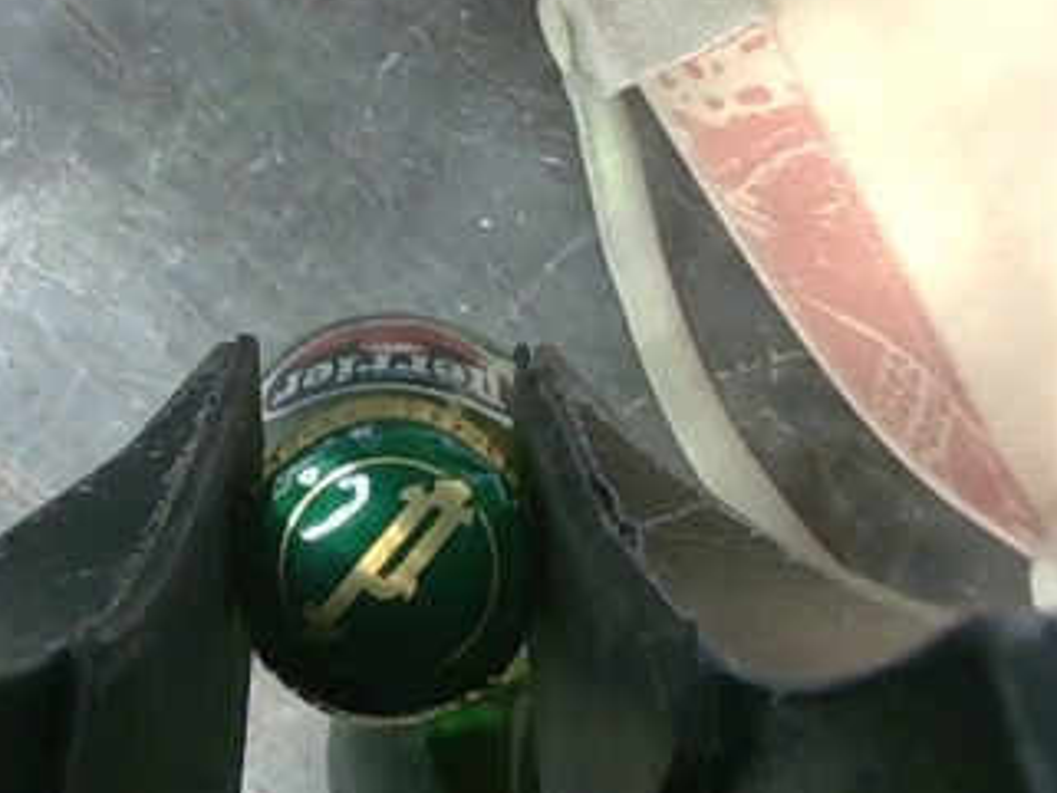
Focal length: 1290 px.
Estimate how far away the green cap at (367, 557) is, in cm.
8.7
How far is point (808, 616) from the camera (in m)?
0.065
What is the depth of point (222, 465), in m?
0.112
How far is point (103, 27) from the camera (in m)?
0.383
